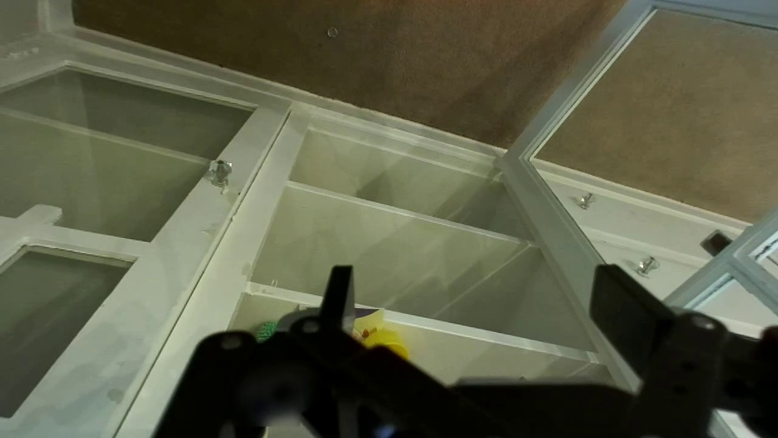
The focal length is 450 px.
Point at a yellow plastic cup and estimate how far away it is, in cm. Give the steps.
Location: (385, 335)
Endpoints: (369, 335), (406, 347)
Size in pixels = √((406 - 369)² + (347 - 335)²) = 39 px
Actual size ≈ 5.3 cm
Distance from the camera = focal length · actual size / size in pixels = 450 · 5.3 / 39 = 61.2 cm
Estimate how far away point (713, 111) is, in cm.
112.3
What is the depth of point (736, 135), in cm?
115.8
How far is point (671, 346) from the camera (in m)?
0.099
